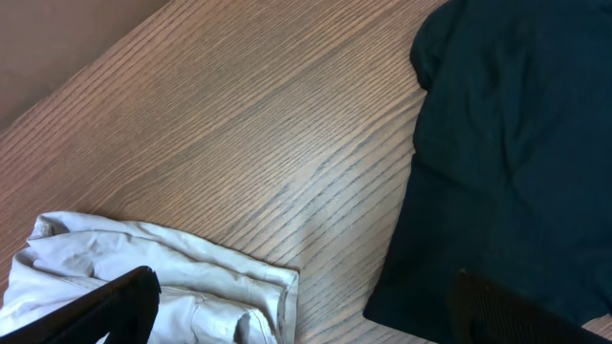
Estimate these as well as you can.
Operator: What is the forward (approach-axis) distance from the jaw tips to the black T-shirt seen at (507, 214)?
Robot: 15.1 cm more.
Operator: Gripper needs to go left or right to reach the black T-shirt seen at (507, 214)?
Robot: Hmm, right.
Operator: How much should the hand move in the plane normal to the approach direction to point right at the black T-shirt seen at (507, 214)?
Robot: It's 17.1 cm to the right and 7.0 cm down in the gripper's frame.
